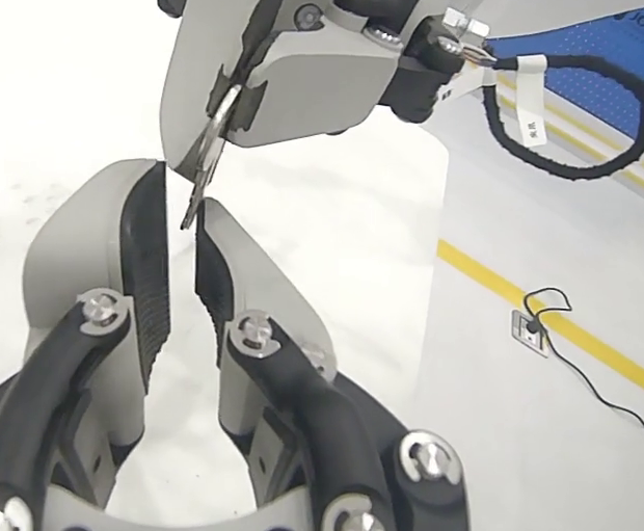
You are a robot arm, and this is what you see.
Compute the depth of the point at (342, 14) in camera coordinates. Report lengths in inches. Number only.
4.6
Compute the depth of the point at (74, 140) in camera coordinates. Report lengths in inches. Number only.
13.6
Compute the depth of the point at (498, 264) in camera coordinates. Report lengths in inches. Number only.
76.1
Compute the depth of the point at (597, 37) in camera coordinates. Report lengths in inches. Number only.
106.5
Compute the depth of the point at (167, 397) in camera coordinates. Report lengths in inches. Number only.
11.0
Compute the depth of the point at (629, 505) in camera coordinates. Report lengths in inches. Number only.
60.5
